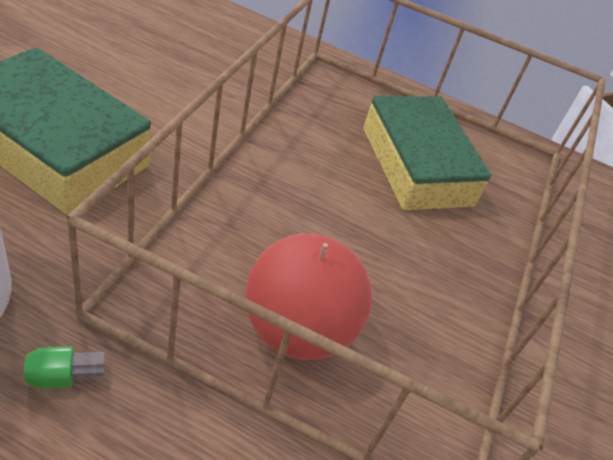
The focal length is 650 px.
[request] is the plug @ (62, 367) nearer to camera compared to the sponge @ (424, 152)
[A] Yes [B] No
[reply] [A] Yes
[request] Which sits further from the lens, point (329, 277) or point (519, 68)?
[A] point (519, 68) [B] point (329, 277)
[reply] [A] point (519, 68)
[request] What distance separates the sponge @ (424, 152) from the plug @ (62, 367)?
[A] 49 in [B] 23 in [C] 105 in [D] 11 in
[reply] [D] 11 in
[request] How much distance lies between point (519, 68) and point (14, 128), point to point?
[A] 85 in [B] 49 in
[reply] [A] 85 in
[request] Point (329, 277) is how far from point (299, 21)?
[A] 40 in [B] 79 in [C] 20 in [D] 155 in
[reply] [B] 79 in
